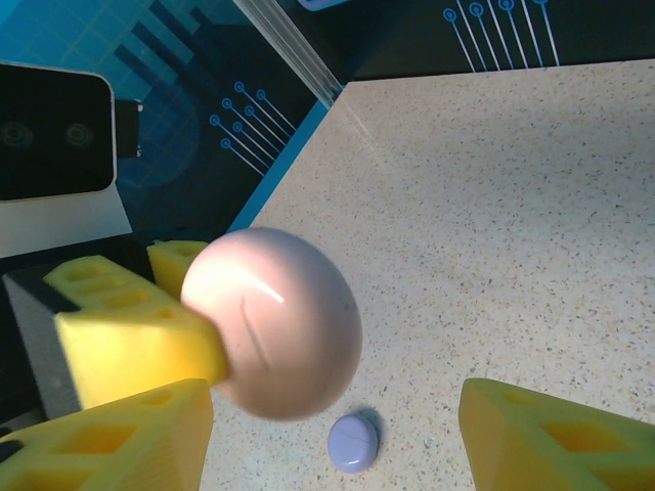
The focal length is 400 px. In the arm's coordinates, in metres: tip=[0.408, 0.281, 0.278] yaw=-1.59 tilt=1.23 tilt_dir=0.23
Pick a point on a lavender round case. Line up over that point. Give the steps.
Lavender round case: at (353, 443)
Going straight down, the gripper lands at: (334, 398)
Error right in the image ≈ -0.153 m, after correcting for the viewing angle (in raw pixels, the point is right of the landing spot)
Error up in the image ≈ 0.060 m, after correcting for the viewing angle (in raw pixels, the point is below the landing spot)
Image right, in the arm's axes = (cos(yaw), sin(yaw)) = (cos(-1.59), sin(-1.59)) = (-0.019, -1.000)
Image up, in the arm's axes = (-sin(yaw), cos(yaw)) = (1.000, -0.019)
Move = error right × image right + error up × image up = -0.153 × (-0.019, -1.000) + 0.060 × (1.000, -0.019) = (0.063, 0.152) m
Goal = tip + move = (0.408, 0.281) + (0.063, 0.152) = (0.471, 0.433) m
Length of the move = √(0.063² + 0.152²) = 0.165 m
Lined up already (within 0.02 m)? 0.165 ≥ 0.02, so no
